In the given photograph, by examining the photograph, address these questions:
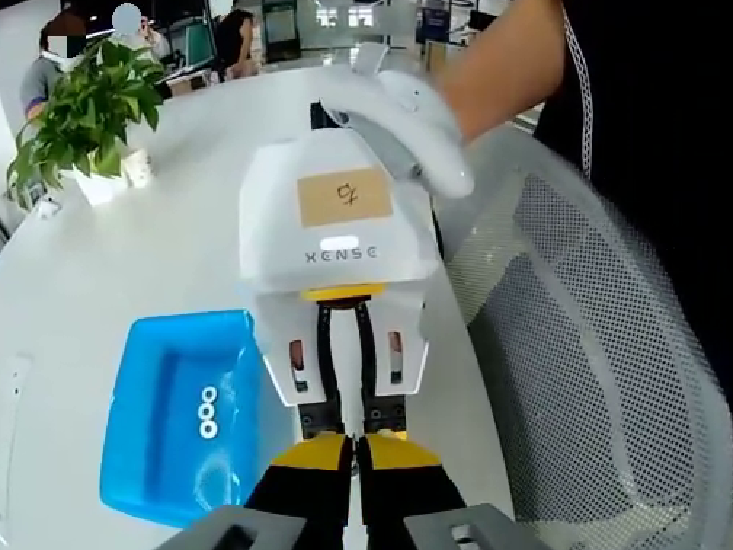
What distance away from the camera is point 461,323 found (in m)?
0.28

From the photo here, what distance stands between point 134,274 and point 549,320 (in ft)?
1.58

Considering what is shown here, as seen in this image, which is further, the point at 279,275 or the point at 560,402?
the point at 560,402

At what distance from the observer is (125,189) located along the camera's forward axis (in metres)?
0.50

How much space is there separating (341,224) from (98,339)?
0.36 meters

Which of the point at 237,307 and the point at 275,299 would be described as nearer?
the point at 275,299

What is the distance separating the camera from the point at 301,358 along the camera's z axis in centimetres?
14.5

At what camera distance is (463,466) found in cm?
19.3

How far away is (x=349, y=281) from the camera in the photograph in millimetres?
88

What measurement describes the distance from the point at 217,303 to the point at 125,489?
0.690 feet

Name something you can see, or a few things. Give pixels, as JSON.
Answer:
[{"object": "mesh chair", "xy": [581, 383]}]

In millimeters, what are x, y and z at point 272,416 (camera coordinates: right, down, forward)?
(-75, 113, 219)

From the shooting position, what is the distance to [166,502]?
0.498ft

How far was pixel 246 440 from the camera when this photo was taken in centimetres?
17.8

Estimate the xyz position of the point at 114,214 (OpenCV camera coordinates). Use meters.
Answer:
(-0.478, -0.127, 0.433)

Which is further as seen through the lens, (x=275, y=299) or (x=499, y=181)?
(x=499, y=181)

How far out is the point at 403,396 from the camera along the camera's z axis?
0.15 metres

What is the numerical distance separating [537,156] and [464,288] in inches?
6.82
